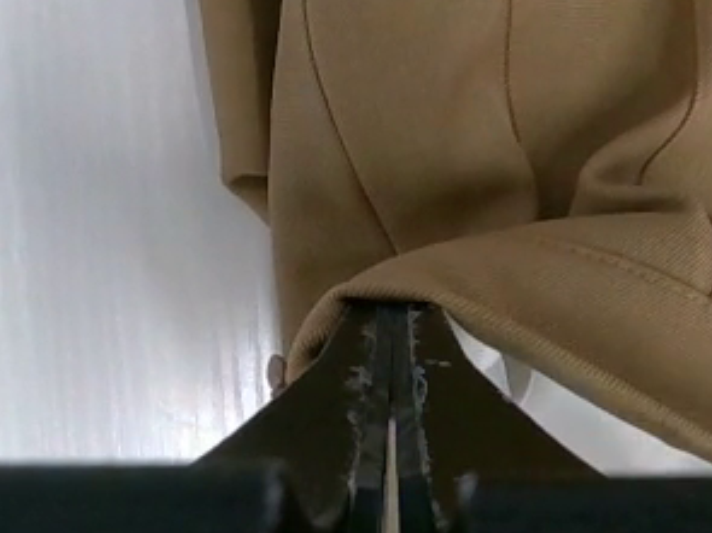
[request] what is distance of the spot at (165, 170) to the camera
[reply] 196 millimetres.
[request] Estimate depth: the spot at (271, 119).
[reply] 188 millimetres.
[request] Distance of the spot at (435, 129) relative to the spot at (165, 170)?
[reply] 59 millimetres.
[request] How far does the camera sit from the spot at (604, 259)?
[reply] 164 millimetres.
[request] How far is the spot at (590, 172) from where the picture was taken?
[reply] 185 millimetres.
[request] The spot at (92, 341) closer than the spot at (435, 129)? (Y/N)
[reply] N.
